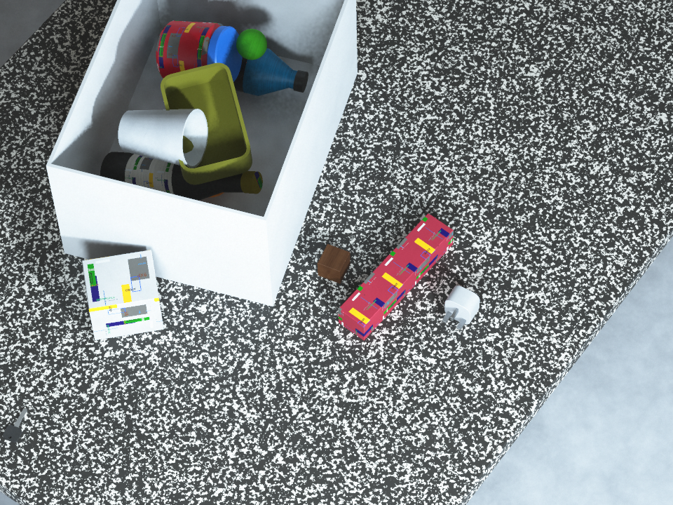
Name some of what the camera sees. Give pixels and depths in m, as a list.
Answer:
- ball (252, 44): 3.508 m
- box (123, 294): 3.373 m

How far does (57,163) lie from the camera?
335.2cm

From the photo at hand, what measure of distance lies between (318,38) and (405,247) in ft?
1.147

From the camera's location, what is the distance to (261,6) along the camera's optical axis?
3.576 m

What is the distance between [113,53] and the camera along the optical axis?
3.483 metres

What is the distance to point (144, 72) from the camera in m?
3.657

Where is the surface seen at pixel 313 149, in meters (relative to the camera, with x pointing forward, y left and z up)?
(3.468, 0.031, 0.140)

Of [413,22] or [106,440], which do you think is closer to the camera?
[106,440]

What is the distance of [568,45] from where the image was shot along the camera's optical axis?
367.1cm

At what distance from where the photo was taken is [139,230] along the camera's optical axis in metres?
3.390

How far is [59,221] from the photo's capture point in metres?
3.434

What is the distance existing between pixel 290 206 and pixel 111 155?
10.81 inches

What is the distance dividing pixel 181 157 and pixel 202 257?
0.139 metres

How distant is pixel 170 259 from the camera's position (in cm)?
343.3

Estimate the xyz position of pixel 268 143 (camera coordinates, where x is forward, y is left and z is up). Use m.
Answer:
(3.590, 0.096, 0.153)

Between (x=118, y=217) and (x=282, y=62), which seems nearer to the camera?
(x=118, y=217)

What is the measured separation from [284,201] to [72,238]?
0.311m
